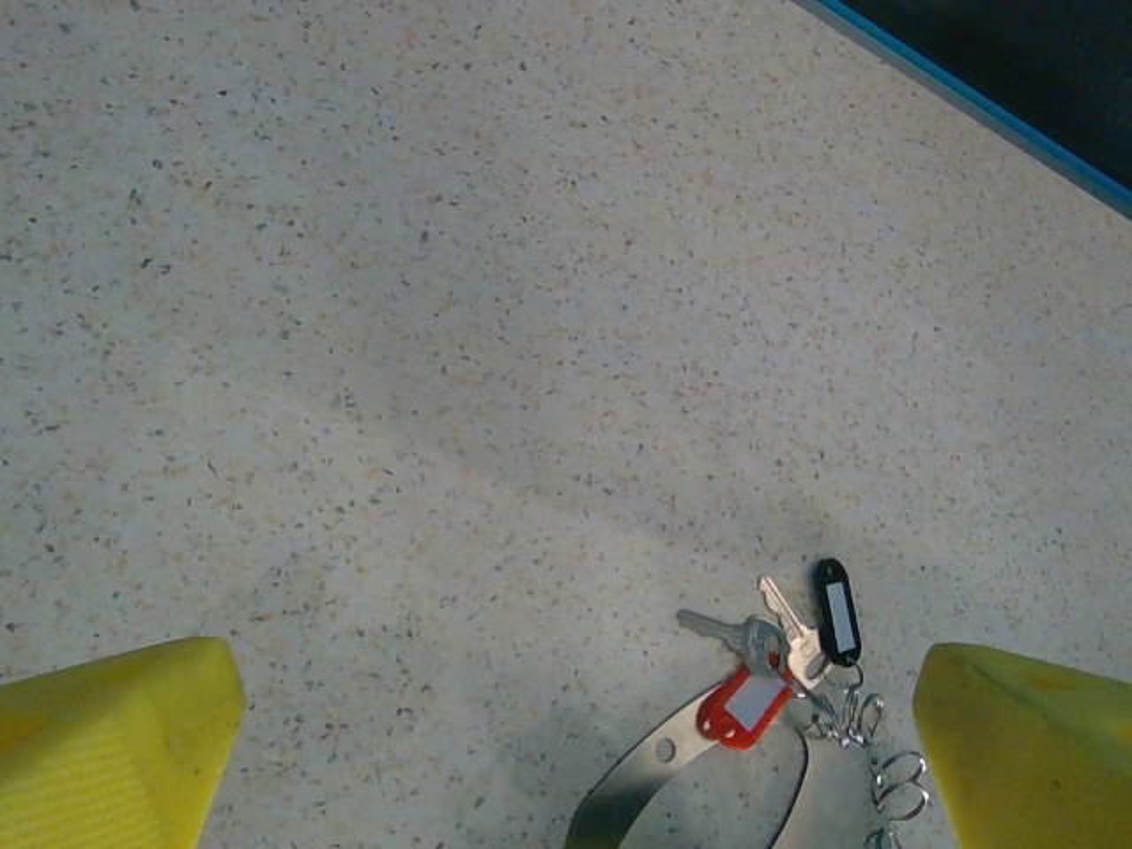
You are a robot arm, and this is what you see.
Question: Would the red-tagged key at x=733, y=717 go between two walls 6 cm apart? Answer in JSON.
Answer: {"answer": true}

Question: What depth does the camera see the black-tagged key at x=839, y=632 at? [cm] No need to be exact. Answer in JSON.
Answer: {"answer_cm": 31}

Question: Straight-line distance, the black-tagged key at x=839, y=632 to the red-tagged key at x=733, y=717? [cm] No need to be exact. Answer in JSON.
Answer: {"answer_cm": 6}

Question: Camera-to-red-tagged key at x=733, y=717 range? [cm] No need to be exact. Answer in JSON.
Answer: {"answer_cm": 28}

